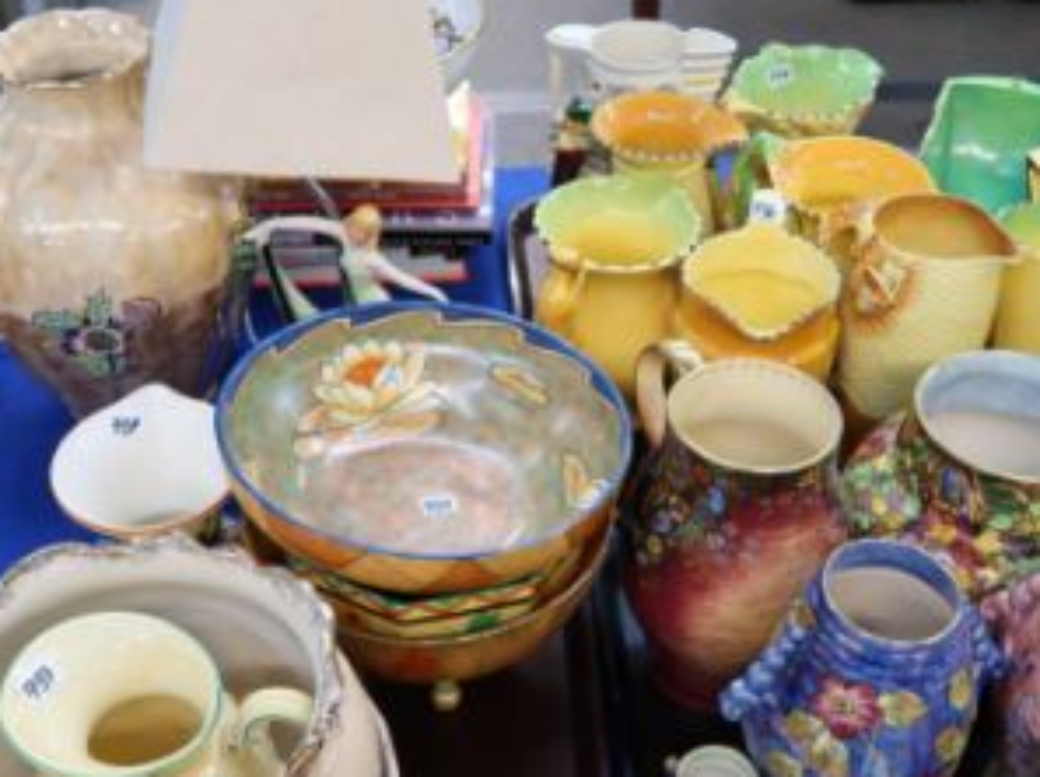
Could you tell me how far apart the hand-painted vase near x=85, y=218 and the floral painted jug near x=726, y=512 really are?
About 0.4 m apart.

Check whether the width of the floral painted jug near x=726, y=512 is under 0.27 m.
Yes.

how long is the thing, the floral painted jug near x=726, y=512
It's 0.2 m long.

